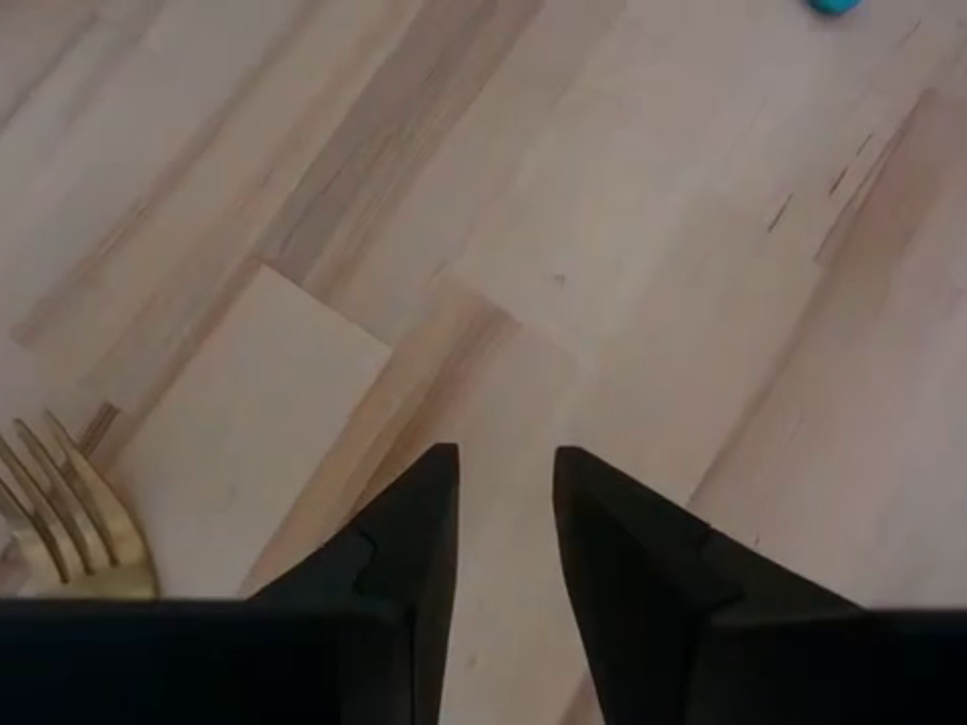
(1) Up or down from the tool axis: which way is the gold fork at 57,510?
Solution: down
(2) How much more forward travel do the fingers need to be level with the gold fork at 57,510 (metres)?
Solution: about 0.041m
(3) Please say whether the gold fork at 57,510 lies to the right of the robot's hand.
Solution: no
